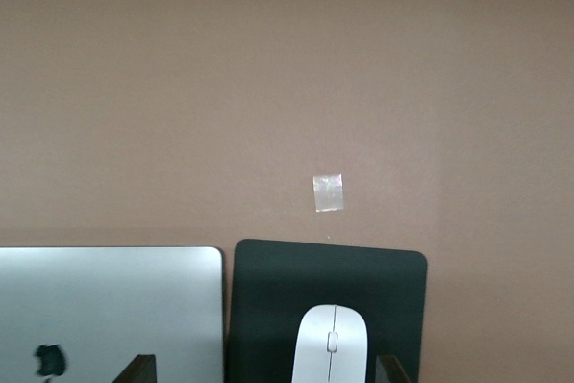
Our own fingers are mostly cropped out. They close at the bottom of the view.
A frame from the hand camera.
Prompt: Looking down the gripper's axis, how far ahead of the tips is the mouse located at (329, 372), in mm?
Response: 137 mm.

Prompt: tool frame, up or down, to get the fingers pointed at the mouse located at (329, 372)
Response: Down.

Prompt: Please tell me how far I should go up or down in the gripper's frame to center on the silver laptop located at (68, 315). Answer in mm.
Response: Down by 31 mm.

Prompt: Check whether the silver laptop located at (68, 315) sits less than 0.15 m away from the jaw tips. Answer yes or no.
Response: No.

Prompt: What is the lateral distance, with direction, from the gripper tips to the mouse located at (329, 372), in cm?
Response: Right by 4 cm.

